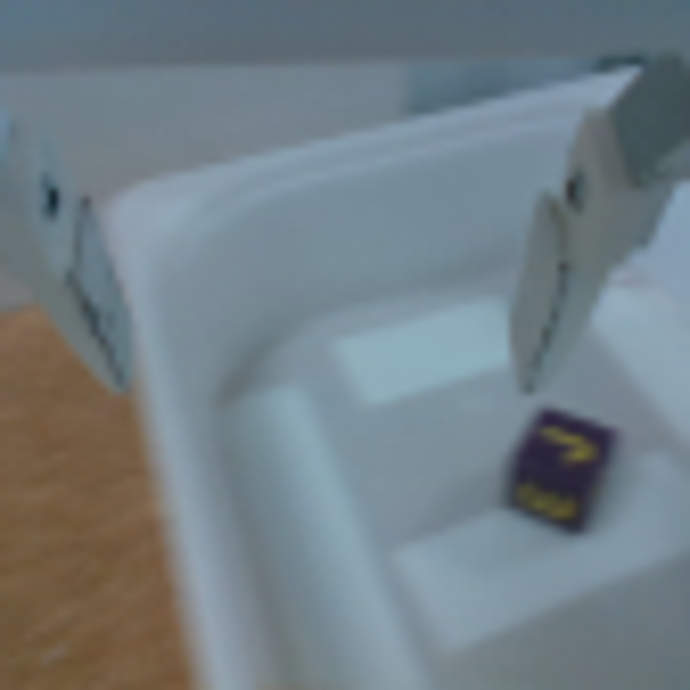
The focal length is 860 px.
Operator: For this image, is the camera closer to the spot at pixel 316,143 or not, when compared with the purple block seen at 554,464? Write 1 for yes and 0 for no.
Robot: 0
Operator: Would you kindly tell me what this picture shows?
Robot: A robot gripper's two open fingers are above a white plastic container holding a small dark purple cube with yellow markings, with a wood-like surface to the left.
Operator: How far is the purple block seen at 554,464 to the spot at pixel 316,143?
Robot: About 18.7 centimetres apart.
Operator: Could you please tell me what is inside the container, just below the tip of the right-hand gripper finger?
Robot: A dark purple cube
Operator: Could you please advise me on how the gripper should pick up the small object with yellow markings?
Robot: Center the open jaws over it, lower them gently without hitting the container's walls, and close on two opposite sides.
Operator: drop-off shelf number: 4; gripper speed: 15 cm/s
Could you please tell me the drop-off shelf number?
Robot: The drop-off shelf number is 4.
